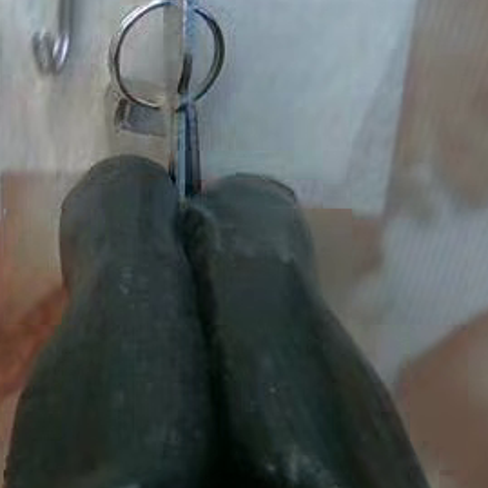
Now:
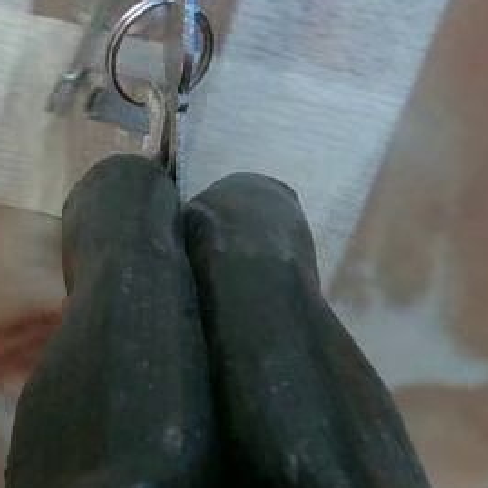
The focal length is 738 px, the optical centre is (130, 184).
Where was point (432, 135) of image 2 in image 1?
[462, 10]
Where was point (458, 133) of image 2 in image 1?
out of view
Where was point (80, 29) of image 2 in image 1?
out of view
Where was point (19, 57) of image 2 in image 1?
[1, 22]
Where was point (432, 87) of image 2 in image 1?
out of view
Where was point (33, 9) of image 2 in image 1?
out of view
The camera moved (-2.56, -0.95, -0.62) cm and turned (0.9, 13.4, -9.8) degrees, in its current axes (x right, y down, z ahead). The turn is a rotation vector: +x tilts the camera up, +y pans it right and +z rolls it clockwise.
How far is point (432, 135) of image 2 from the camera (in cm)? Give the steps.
Same point in image 1: (462, 10)
Lens distortion: small
With the camera's turn undone = (462, 10) rotated by (-0.9, -13.4, 9.8) degrees = (292, 75)
Shift in x = 292 − 432 = -140 px
Pixels from centre = 292 − 130 = 162 px
Depth = (focal length × move right − pixels from centre × move ahead) ÷ shift = (738 × (-2.56) − 162 × (-0.62)) ÷ (-140) = (-1889.28 − (-100.44)) ÷ (-140) = -1788.84 ÷ (-140) = 12.8 cm
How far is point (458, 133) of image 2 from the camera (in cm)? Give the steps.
Same point in image 1: out of view, so can't triangulate
Depth by eye ≈ 12.9 cm
